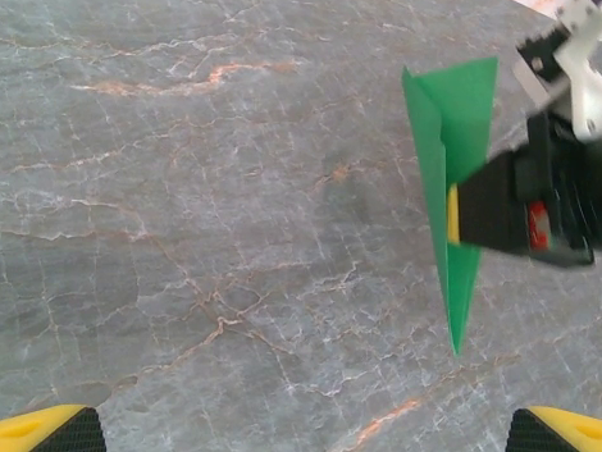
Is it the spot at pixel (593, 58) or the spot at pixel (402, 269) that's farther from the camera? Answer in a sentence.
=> The farther one is the spot at pixel (593, 58).
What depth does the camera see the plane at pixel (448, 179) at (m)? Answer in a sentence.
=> The plane at pixel (448, 179) sits about 0.324 m away.
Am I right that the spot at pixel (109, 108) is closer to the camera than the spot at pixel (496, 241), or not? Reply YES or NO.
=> NO
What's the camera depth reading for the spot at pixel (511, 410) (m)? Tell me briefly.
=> Depth: 0.347 m.
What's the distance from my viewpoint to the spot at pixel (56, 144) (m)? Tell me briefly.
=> Somewhere near 0.282 m.
